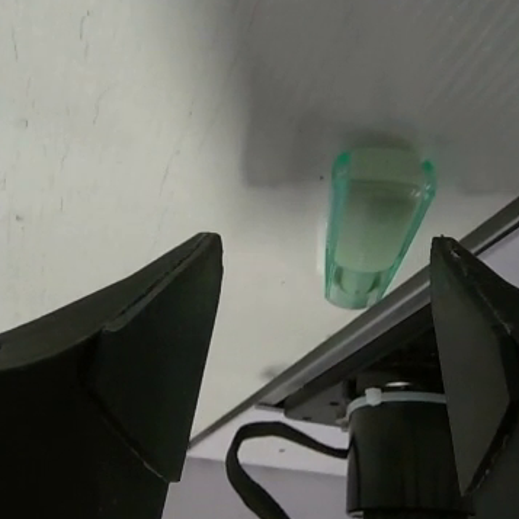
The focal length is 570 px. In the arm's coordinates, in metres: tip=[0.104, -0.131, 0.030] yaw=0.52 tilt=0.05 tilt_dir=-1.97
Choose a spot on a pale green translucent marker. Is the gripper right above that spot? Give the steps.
Pale green translucent marker: at (377, 224)
Where the gripper would land: (327, 197)
Offset right in the image ≈ 0.014 m
Offset up in the image ≈ -0.007 m
Image right, in the arm's axes = (cos(yaw), sin(yaw)) = (cos(0.52), sin(0.52)) = (0.868, 0.497)
Image up, in the arm's axes = (-sin(yaw), cos(yaw)) = (-0.497, 0.868)
Move = offset right × image right + offset up × image up = 0.014 × (0.868, 0.497) + (-0.007) × (-0.497, 0.868) = (0.016, 0.001) m
Target = tip + move = (0.104, -0.131) + (0.016, 0.001) = (0.120, -0.130) m
Length of the move = √(0.016² + 0.001²) = 0.016 m
Lined up (within 0.02 m)? 0.016 < 0.02, so yes
